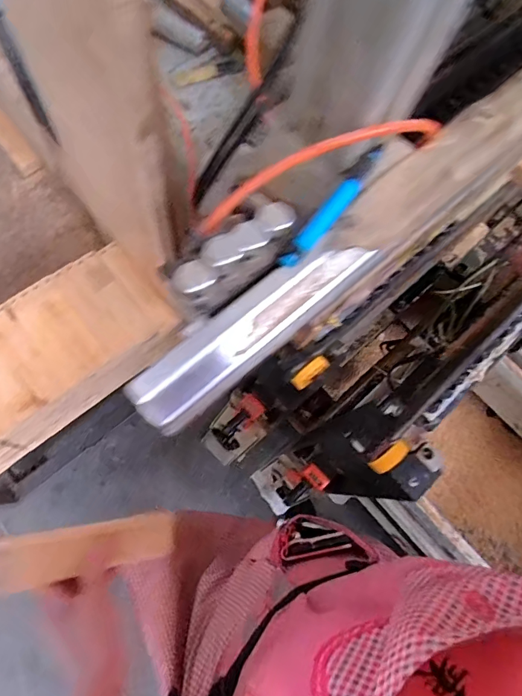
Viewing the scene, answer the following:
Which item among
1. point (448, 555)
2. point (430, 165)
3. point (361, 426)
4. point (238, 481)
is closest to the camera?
point (430, 165)

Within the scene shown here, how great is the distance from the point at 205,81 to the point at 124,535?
2.346ft

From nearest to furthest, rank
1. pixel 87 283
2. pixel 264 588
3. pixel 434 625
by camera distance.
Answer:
pixel 434 625
pixel 264 588
pixel 87 283

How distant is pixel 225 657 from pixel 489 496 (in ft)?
4.24

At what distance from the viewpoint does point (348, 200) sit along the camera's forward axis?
0.952 feet

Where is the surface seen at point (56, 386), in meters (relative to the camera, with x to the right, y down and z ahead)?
(-0.311, 0.058, 0.618)

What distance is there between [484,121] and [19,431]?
0.68m

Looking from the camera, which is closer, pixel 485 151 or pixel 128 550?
pixel 485 151

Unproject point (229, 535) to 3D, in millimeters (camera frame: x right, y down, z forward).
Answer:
(-59, 322, 737)

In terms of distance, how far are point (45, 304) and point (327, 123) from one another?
533 millimetres

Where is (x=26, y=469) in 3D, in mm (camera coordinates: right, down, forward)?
(-676, 347, 1178)

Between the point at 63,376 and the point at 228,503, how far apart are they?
92.1 cm

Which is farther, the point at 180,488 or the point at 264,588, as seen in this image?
the point at 180,488

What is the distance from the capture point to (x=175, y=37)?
0.70m

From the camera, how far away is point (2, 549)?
1.122ft

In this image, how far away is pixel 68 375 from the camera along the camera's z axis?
0.63m

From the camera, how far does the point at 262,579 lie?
18.98 inches

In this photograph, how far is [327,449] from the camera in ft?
2.89

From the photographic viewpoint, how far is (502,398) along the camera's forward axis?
4.470ft

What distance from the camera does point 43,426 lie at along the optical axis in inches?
25.71

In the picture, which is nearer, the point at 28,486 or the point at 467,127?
the point at 467,127

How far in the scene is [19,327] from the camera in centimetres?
63.0

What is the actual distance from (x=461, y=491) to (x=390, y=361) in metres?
0.67
